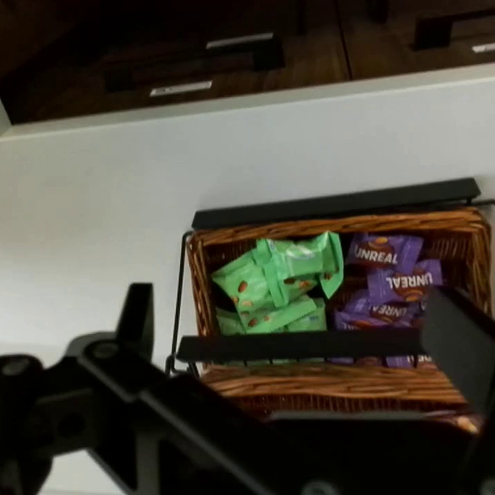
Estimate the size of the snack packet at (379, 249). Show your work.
Real size ≈ 6.9 cm
Endpoints: (350, 246), (418, 255)
Size in the image = √((418 - 350)² + (255 - 246)²) = 69 px
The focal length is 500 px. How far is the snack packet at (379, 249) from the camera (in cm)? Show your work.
Distance = focal length × real size / size in the image = 500 × 6.9 / 69 = 50.0 cm
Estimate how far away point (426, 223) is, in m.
0.49
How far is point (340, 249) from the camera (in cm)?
52.0
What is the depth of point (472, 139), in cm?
47.4
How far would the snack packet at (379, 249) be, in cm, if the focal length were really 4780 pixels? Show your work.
Distance = focal length × real size / size in the image = 4780 × 6.9 / 69 = 478.0 cm
